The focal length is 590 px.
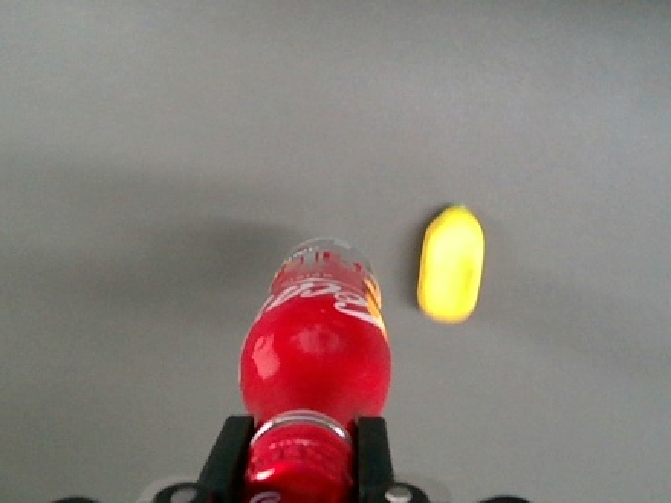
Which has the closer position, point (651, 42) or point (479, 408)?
point (651, 42)

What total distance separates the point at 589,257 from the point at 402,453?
0.228 meters

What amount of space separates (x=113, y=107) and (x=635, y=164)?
39.4 centimetres

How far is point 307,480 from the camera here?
11.8 cm

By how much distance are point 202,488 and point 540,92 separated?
0.393 m

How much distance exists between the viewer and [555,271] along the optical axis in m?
0.463

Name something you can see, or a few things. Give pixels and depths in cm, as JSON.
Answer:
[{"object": "coke bottle", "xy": [314, 356], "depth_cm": 16.4}]

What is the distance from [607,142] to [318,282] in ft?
1.051

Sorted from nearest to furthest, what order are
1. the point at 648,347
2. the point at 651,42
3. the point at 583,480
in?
the point at 651,42
the point at 648,347
the point at 583,480

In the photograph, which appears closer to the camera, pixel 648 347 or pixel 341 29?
pixel 341 29

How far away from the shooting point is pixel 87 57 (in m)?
0.433

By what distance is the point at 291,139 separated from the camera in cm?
44.3

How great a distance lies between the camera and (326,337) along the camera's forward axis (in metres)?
0.171

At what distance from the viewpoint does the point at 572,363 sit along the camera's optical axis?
485 mm

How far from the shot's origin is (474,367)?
48.9cm

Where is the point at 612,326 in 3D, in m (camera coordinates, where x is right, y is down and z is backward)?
(0.223, 0.061, -0.475)

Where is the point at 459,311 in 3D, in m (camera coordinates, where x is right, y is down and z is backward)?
(0.090, 0.044, -0.431)

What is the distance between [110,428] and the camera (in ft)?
1.707
